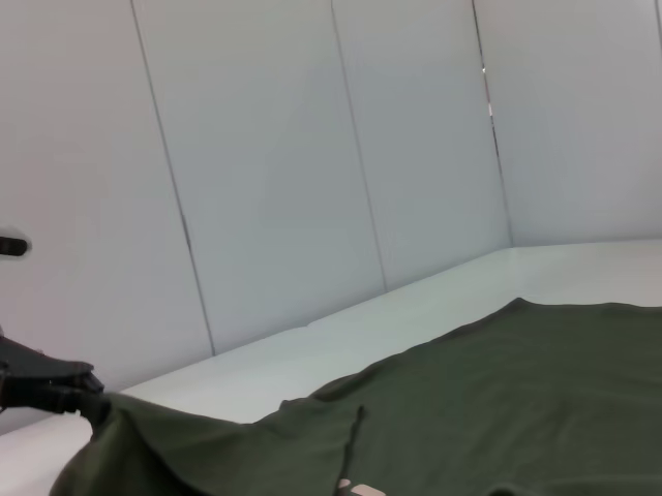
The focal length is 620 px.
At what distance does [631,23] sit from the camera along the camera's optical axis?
3.632ft

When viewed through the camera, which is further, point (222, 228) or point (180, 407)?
point (222, 228)

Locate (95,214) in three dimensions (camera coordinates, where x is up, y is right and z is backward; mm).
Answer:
(52, -345, -902)

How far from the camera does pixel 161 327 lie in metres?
0.961

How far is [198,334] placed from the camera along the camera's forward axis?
0.995m

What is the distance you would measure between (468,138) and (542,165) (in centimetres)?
16.5

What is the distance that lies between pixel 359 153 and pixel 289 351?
1.456 feet

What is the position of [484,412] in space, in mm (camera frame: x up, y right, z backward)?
(-141, 128, -549)

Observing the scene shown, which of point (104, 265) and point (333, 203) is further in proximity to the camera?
point (333, 203)

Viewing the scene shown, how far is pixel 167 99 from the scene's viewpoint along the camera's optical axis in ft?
3.170

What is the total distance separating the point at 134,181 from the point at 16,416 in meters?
0.361

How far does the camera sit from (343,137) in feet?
3.828

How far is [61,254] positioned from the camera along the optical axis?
87.6 centimetres

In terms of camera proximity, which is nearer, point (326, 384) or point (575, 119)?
point (326, 384)

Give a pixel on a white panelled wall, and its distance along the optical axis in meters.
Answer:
(311, 156), 1.124 meters

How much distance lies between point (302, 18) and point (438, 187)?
436 mm

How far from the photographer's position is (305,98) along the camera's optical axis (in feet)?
3.663

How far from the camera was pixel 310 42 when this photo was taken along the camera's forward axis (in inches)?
44.26
